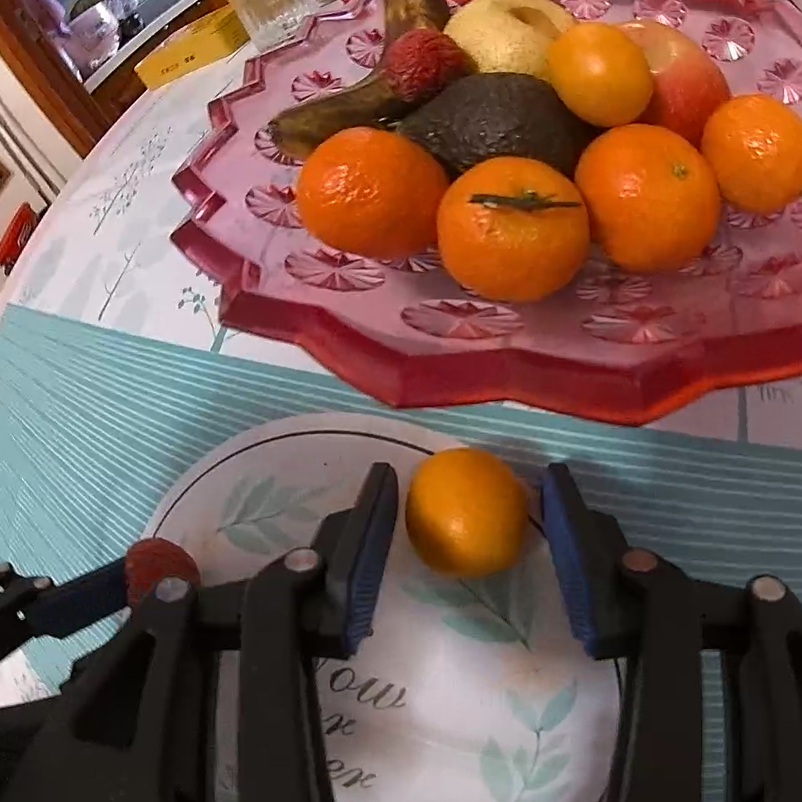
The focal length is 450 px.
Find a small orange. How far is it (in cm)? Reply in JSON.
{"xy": [467, 511], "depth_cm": 10.3}
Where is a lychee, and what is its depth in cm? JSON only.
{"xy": [159, 568], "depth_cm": 10.5}
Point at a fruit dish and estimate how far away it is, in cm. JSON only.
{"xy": [613, 366], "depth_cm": 6.7}
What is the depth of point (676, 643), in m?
0.06
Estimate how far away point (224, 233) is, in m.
0.11
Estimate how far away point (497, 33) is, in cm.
14.4
